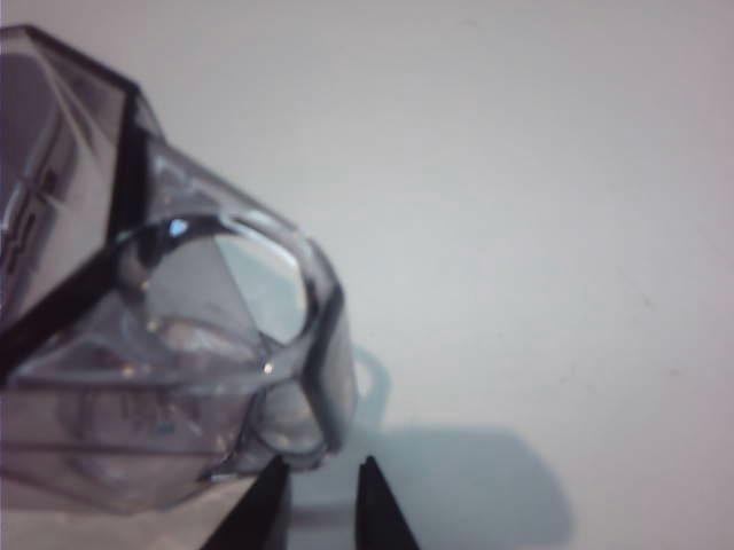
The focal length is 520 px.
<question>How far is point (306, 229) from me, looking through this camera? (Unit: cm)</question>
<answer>19.2</answer>
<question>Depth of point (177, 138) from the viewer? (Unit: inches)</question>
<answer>8.7</answer>
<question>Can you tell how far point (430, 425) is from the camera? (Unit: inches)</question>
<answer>6.0</answer>
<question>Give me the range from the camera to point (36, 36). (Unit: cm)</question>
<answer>26.6</answer>
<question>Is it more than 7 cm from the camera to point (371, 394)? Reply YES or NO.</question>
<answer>YES</answer>
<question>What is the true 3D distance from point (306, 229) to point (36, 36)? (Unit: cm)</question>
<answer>19.6</answer>
